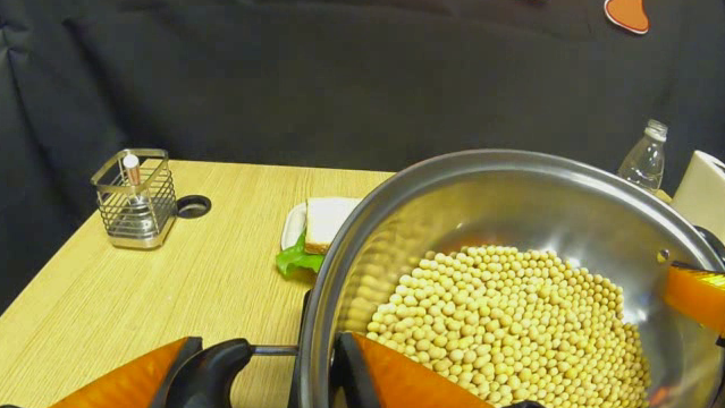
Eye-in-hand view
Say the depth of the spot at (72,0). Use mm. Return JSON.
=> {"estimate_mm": 377}
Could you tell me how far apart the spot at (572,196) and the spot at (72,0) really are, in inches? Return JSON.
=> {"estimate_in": 30.0}
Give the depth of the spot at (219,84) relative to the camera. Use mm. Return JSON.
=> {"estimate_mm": 544}
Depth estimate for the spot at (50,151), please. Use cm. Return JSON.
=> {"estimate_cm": 57.2}
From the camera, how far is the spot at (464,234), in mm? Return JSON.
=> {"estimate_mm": 238}
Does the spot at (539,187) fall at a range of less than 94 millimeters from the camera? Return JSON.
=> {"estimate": false}
